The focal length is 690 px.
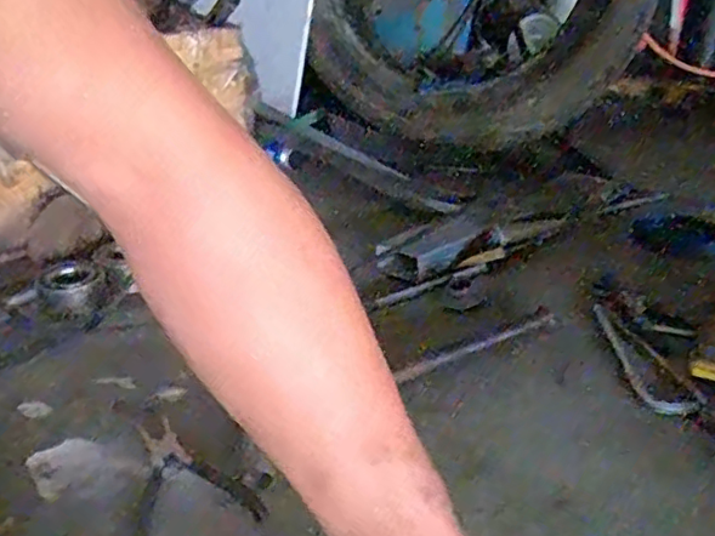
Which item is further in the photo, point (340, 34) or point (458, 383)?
point (340, 34)

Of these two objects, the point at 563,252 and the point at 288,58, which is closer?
the point at 563,252

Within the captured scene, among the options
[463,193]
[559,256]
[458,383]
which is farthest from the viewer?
[463,193]

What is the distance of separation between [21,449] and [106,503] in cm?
12.2

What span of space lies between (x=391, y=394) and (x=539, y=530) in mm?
272

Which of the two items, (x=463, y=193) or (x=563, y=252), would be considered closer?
(x=563, y=252)

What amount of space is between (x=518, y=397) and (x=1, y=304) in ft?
1.890

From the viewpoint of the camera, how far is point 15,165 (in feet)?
2.918

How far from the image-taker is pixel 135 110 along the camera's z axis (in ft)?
0.951

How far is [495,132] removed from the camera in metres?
1.031

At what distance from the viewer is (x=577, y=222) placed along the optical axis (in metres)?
0.891

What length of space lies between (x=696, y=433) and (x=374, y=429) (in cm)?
39.6

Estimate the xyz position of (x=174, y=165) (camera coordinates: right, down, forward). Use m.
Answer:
(-0.077, -0.043, 0.299)

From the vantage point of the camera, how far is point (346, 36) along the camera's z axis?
3.980ft

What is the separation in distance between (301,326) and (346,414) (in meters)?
0.043

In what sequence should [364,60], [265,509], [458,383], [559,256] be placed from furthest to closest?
[364,60] > [559,256] > [458,383] > [265,509]

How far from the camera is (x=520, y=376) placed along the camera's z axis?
0.664 meters

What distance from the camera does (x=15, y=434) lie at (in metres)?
0.638

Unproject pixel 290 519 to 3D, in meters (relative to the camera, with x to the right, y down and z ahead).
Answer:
(-0.050, 0.192, 0.527)

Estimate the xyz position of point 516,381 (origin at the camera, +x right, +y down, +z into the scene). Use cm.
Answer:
(15.4, 11.0, 66.0)

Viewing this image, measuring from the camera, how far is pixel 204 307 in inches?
12.50

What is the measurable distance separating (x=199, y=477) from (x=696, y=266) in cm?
56.6

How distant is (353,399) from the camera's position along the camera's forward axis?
302 mm
